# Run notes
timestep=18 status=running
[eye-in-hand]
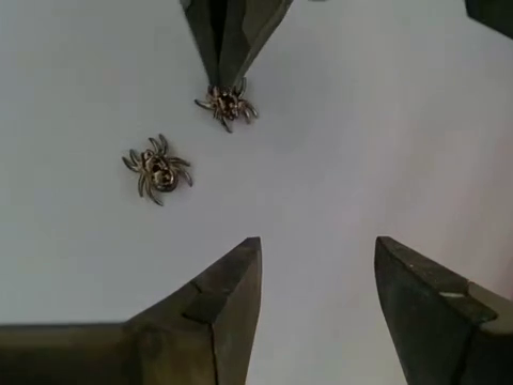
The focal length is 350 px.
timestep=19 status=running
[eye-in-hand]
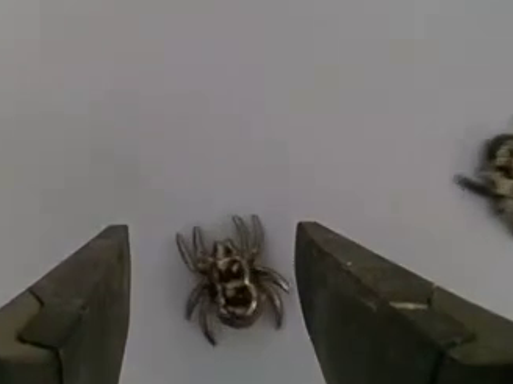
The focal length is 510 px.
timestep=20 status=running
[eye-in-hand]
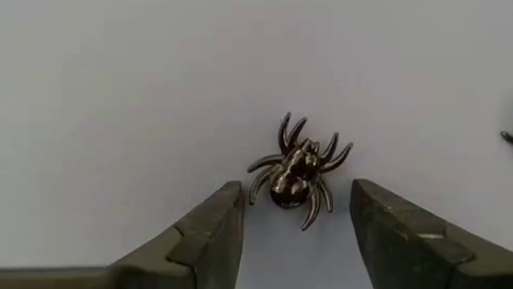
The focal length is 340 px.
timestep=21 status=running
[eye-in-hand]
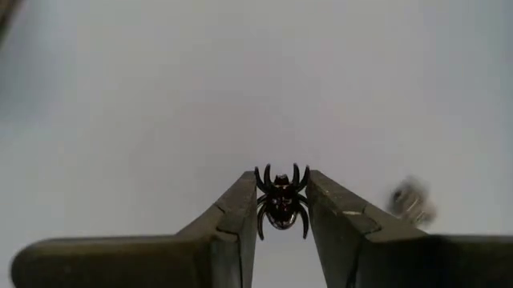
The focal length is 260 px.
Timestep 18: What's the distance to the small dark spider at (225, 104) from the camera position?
roughly 7.1 in
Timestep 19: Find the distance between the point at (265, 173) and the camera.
roughly 5.4 in
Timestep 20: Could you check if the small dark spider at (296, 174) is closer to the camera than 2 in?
no
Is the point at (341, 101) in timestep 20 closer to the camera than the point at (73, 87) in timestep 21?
yes
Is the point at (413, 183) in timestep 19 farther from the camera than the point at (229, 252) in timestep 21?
yes
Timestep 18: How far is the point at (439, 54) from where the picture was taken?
roughly 7.5 in
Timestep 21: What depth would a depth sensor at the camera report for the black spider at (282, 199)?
roughly 4.1 in
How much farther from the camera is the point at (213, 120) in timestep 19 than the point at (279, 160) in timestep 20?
1.3 in
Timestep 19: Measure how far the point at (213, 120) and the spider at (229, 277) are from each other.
roughly 1.6 in
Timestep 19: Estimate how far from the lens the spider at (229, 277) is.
roughly 5.2 in
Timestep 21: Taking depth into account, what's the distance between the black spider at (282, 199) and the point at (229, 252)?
roughly 2.2 in
